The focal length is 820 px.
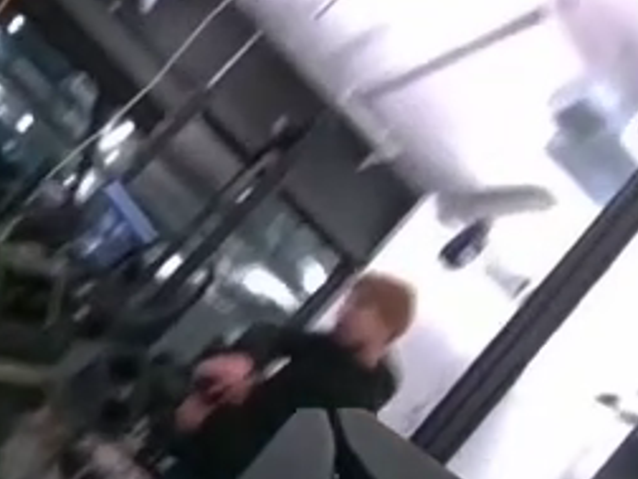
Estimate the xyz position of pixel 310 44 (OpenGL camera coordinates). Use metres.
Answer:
(-0.050, 0.875, -3.797)

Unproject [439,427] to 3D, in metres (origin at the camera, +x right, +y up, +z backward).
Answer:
(0.109, -0.172, -0.750)

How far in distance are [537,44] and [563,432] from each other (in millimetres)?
1563

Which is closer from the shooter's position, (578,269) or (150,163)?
(578,269)

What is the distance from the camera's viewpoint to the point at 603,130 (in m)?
2.525

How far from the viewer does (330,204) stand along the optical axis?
3.821m

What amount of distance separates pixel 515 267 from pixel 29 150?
220.0 cm

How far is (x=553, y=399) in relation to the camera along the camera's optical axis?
11.192 ft

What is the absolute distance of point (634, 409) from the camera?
3.121 m

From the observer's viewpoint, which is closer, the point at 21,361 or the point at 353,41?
the point at 21,361

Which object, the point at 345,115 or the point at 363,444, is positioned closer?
the point at 363,444

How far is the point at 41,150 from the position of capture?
3530 millimetres

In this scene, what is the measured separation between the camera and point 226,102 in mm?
3747

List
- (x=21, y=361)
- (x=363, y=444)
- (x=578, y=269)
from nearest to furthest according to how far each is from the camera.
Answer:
(x=363, y=444)
(x=21, y=361)
(x=578, y=269)

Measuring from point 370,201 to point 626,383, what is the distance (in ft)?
4.450

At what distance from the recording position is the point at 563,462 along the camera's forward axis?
10.976ft

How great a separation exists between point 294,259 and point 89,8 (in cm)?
142.8

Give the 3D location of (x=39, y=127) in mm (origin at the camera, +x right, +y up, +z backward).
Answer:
(-1223, 483, -3538)

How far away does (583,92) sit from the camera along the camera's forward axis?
8.470ft

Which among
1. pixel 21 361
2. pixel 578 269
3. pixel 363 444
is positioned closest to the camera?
pixel 363 444

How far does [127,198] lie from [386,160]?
1.205 meters

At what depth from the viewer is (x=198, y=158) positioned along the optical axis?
3.681 meters

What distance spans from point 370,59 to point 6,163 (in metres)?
1.624
